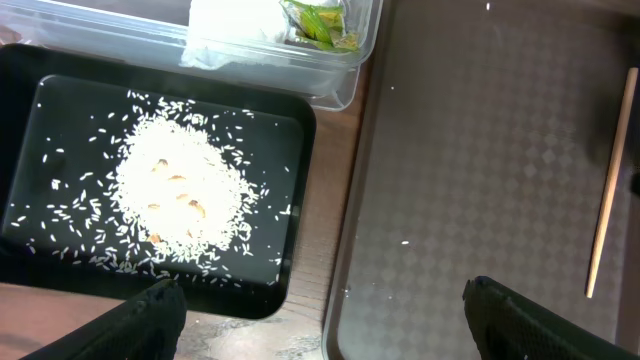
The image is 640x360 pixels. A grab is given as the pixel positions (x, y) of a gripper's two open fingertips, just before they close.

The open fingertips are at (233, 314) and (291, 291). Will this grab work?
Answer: No

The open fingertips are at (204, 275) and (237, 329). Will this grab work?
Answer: Yes

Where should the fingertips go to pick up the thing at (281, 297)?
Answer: [[252, 283], [272, 322]]

